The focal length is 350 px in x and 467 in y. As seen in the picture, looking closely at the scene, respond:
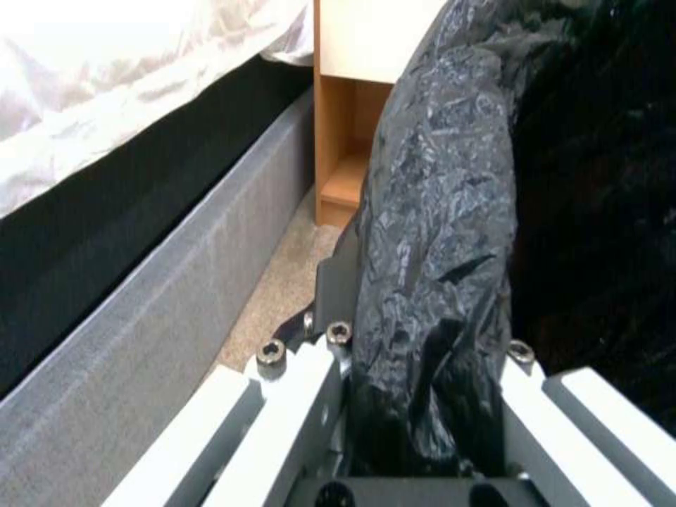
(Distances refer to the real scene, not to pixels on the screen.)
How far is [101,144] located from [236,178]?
0.299m

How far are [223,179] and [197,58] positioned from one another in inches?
7.87

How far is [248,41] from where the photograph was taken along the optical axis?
512mm

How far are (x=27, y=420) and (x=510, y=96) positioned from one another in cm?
41.7

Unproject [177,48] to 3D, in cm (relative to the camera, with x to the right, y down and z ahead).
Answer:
(-17.5, -16.9, 38.0)

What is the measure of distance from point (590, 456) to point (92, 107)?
14.74 inches

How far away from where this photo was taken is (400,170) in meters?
0.099

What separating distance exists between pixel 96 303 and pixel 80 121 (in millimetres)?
173

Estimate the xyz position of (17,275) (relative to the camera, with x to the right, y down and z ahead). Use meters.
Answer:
(-0.283, 0.016, 0.305)

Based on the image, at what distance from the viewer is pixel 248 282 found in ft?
2.180

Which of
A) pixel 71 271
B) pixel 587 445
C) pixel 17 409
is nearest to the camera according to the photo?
pixel 587 445

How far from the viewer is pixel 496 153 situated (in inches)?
3.86

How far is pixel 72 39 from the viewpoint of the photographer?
26.5 centimetres

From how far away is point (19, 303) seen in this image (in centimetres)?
31.2

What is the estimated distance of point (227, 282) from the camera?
583 mm

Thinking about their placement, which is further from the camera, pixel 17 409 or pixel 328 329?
pixel 17 409

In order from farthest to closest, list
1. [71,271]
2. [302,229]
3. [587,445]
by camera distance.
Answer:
[302,229]
[71,271]
[587,445]

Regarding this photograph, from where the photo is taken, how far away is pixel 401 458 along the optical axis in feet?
0.259

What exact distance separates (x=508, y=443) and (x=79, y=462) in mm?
432

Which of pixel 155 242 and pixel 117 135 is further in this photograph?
pixel 155 242

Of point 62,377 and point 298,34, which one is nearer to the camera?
point 62,377

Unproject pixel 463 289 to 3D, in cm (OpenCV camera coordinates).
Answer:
(3.1, 0.7, 8.4)

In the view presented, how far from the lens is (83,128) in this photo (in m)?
0.298
